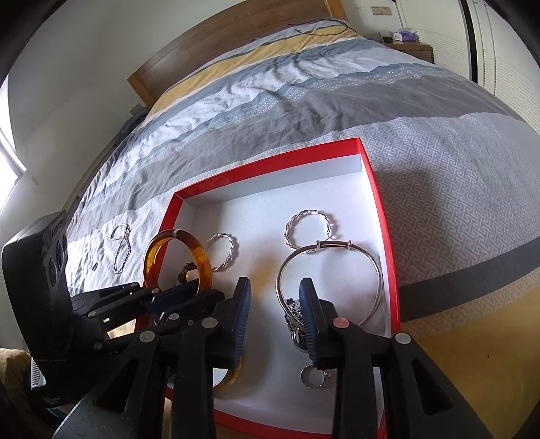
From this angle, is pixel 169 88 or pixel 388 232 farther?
pixel 169 88

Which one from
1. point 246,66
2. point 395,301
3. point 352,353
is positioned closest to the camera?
point 352,353

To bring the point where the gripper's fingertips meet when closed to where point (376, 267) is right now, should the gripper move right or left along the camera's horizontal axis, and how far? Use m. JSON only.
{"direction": "right", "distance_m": 0.067}

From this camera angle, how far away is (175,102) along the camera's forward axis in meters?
1.015

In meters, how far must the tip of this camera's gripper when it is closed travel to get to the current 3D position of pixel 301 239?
0.051

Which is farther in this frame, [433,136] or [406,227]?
[433,136]

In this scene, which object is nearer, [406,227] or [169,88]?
[406,227]

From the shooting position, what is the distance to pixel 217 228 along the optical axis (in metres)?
0.211

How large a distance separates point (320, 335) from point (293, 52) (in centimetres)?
117.9

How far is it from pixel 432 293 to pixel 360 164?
0.118 meters

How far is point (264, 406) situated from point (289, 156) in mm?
198

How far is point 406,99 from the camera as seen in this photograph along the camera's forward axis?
209 millimetres

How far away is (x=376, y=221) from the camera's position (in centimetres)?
13.9

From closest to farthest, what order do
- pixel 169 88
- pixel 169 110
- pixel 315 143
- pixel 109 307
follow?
pixel 109 307
pixel 315 143
pixel 169 110
pixel 169 88

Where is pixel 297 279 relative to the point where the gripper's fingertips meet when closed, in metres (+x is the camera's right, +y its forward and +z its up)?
(0.016, 0.021, 0.001)

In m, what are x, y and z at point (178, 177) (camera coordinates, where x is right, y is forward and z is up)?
(-0.164, 0.320, 0.091)

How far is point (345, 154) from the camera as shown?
6.22 inches

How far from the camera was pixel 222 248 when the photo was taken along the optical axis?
0.637 ft

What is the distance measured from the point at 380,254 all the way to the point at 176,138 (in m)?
0.556

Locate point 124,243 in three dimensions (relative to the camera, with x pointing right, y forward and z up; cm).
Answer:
(-26.9, 30.1, -2.4)

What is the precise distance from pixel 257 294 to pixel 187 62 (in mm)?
1840

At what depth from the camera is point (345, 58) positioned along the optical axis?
1.439ft

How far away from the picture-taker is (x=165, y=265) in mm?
193

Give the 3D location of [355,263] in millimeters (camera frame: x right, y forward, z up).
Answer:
(57, 138, -23)

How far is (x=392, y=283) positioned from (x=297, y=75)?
1.748 feet

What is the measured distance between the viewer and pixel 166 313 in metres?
0.122

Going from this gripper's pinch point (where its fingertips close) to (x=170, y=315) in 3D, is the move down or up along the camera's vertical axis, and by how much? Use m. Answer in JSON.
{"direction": "down", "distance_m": 0.019}
